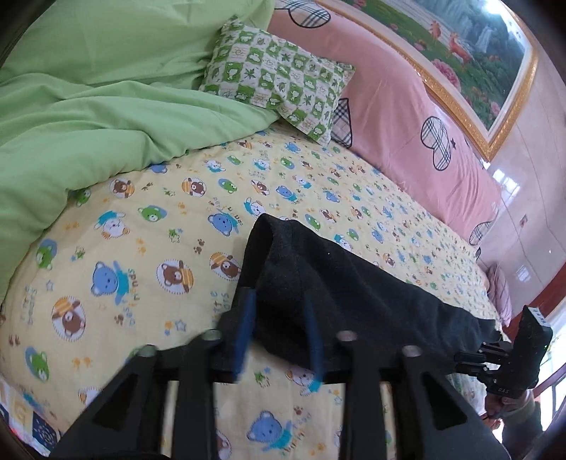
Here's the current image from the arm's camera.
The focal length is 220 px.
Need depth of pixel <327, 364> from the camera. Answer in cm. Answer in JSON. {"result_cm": 6.5}
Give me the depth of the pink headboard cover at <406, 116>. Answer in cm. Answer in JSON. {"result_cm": 49.9}
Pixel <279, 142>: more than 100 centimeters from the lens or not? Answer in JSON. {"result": false}
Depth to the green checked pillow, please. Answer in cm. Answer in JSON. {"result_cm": 37.8}
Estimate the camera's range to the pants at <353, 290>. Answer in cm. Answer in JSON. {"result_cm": 19.4}
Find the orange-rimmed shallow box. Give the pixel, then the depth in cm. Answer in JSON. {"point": null, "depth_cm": null}
